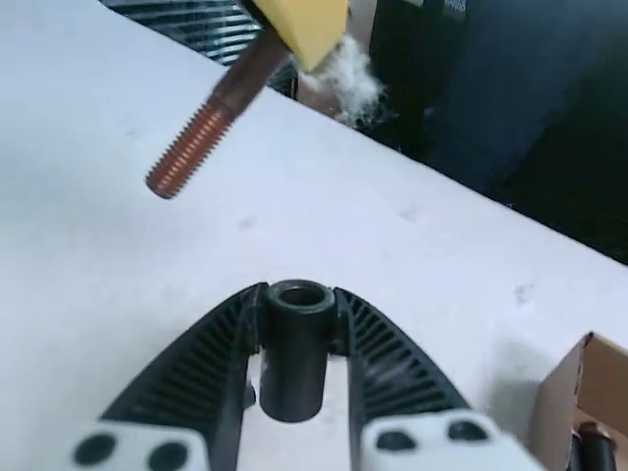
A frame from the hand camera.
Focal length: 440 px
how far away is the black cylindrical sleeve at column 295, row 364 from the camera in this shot approx. 0.131 meters
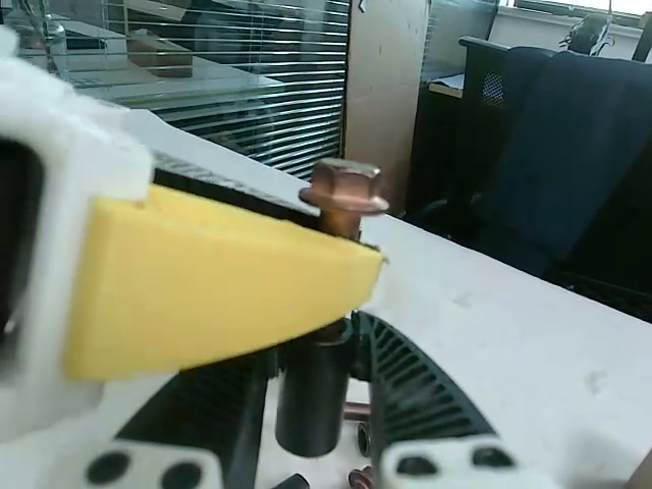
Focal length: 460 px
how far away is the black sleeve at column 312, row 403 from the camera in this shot approx. 0.117 meters
